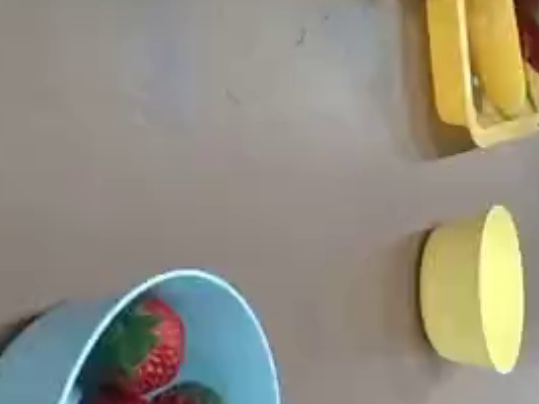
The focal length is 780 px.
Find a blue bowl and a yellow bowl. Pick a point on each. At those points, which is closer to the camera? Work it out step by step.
Blue bowl: at (33, 390), depth ~ 20.2 cm
Yellow bowl: at (473, 263), depth ~ 50.6 cm
Comparison: 20.2 < 50.6
Answer: blue bowl
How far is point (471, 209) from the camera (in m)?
0.652
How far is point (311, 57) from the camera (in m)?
0.416
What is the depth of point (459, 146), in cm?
62.2
